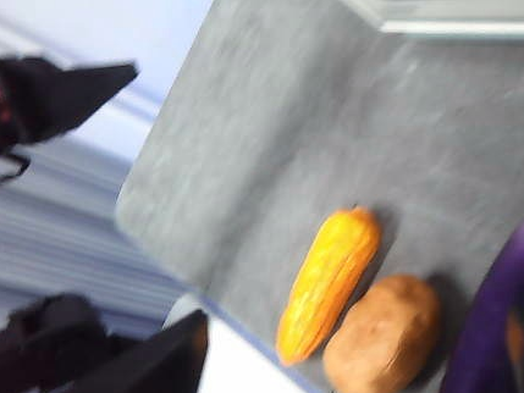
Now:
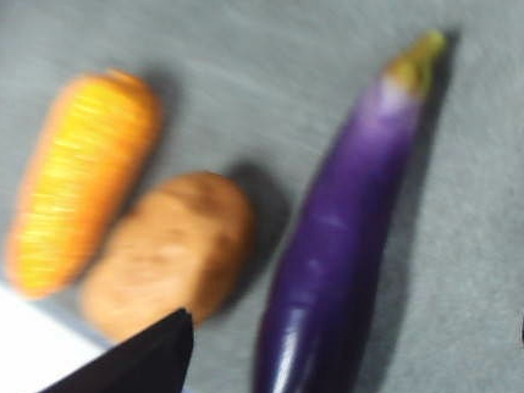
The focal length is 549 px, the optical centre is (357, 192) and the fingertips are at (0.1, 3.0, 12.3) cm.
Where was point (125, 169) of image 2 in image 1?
[356, 274]
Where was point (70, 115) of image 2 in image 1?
[325, 237]
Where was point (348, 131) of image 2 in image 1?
[509, 245]
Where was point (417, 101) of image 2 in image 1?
out of view
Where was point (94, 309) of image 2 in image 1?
[333, 365]
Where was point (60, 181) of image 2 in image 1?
[314, 281]
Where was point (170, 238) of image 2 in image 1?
[383, 316]
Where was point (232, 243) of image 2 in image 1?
[423, 324]
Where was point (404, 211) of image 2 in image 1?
out of view
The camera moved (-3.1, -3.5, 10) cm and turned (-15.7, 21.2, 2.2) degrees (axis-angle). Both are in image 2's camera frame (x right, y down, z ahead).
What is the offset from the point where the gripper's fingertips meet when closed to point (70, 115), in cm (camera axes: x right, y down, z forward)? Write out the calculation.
Match in image 1: (325, 237)
Lens distortion: small, but the parallax is too slight for a reliable depth
Depth by eye ≈ 29.4 cm
Right of the camera = (x − centre x) × depth / focal length = (70 − 357) × 29.4 / 549 = -15.4 cm
Down from the camera = (y − centre y) × depth / focal length = (115 − 192) × 29.4 / 549 = -4.1 cm
Offset = (right, down, depth) − fingertips = (-15.4, -4.1, 29.4) − (0.1, 3.0, 12.3) = (-15.5, -7.1, 17.1) cm
Between the fingers? no
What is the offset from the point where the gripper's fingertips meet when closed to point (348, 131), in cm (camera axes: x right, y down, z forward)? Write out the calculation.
Match in image 1: (509, 245)
Lens distortion: small
With the camera's turn undone = (509, 245) rotated by (15.7, -21.2, -2.2) degrees = (300, 90)
Disparity in x = 300 − 348 = -48 px
Pixels from centre = 300 − 357 = -57 px
Depth = (focal length × move right − pixels from centre × move ahead) / disparity = (549 × (-3.1) − (-57) × 10) / (-48) = (-1701.9 − (-570)) / (-48) = -1131.9 / (-48) = 23.6 cm
Right of the camera = (x − centre x) × depth / focal length = (348 − 357) × 23.6 / 549 = -0.4 cm
Down from the camera = (y − centre y) × depth / focal length = (131 − 192) × 23.6 / 549 = -2.6 cm
Offset = (right, down, depth) − fingertips = (-0.4, -2.6, 23.6) − (0.1, 3.0, 12.3) = (-0.5, -5.6, 11.3) cm
Between the fingers? no
